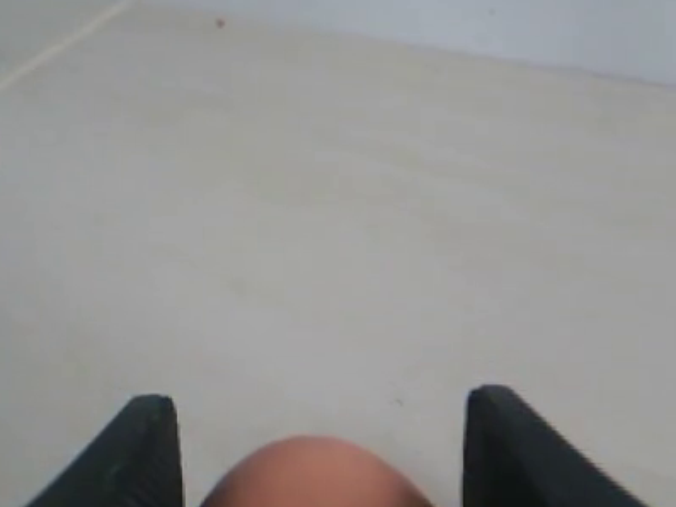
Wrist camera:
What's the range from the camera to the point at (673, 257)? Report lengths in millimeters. approximately 351 millimeters
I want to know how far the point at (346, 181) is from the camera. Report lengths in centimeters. approximately 44.2 centimeters
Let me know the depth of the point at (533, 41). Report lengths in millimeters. approximately 466 millimeters
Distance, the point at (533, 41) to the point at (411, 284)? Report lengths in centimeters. approximately 17.7 centimeters
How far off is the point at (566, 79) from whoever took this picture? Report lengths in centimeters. approximately 46.0 centimeters
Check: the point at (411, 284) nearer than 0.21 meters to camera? no
